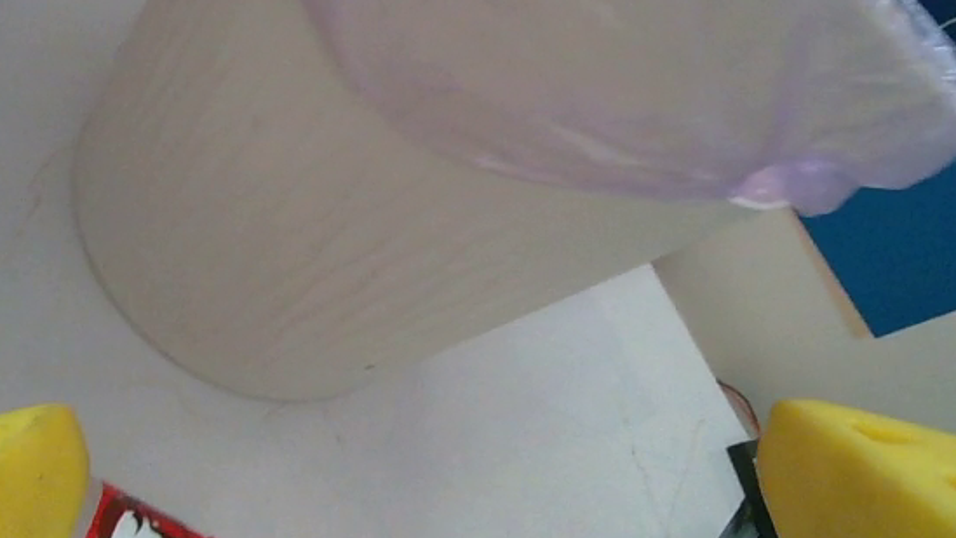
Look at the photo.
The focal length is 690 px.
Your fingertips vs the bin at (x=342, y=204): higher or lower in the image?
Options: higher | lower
lower
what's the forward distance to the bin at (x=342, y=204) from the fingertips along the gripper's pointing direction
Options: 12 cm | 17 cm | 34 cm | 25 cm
12 cm
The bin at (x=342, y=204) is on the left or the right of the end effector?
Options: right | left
left
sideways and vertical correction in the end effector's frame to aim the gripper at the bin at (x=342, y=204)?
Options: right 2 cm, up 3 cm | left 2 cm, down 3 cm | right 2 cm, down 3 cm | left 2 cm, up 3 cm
left 2 cm, down 3 cm
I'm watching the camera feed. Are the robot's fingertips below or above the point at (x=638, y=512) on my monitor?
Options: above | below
above
